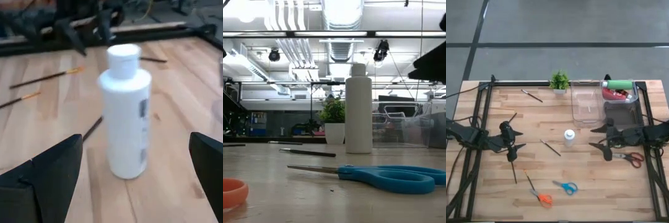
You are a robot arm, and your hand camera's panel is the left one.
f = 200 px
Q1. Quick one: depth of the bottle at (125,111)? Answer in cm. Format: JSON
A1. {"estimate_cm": 19.0}

